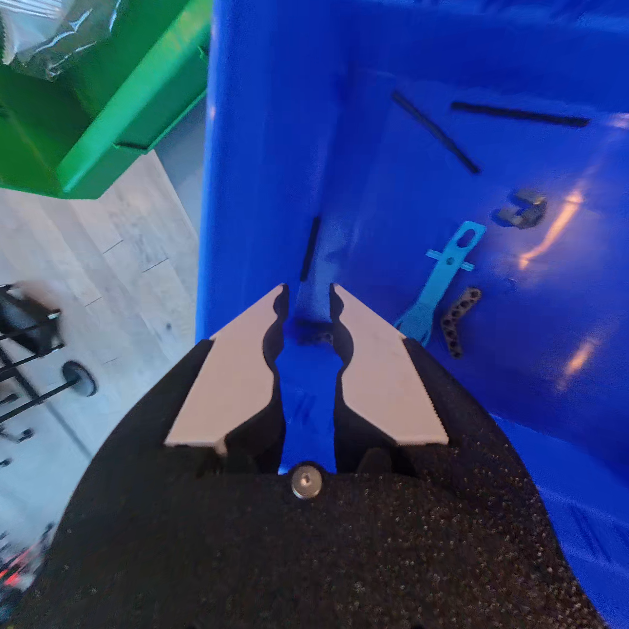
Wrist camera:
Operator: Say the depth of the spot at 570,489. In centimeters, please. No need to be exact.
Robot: About 16 cm
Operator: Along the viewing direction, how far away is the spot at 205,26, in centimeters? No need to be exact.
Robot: About 12 cm
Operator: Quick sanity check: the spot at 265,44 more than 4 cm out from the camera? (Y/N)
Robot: Y
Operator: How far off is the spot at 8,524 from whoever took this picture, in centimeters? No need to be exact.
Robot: About 303 cm
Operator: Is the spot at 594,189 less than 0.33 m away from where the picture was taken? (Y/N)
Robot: Y
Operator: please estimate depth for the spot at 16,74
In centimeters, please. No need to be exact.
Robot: About 18 cm
